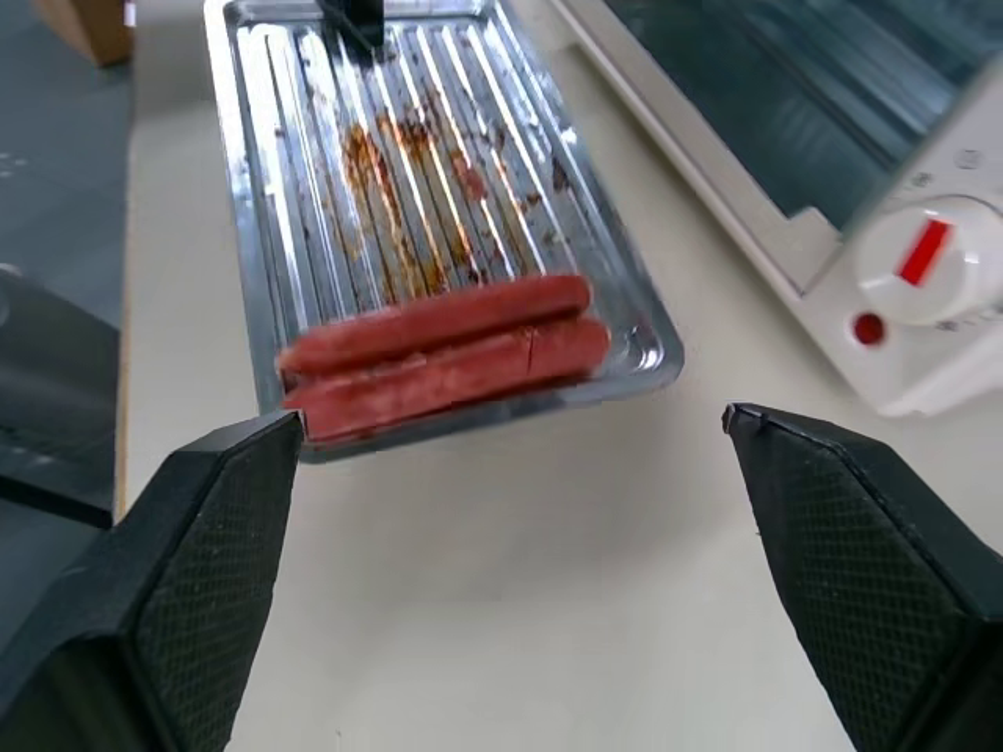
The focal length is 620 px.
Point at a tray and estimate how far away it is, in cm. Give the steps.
Location: (423, 168)
Edges: (238, 234), (596, 181)
Size in the image = √((596 − 238)² + (234 − 181)²) = 362 px
Actual size ≈ 15.9 cm
Distance = focal length × actual size / size in the image = 620 × 15.9 / 362 = 27.2 cm
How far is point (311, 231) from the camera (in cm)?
25.4
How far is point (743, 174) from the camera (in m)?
0.257
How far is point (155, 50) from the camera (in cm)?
31.5
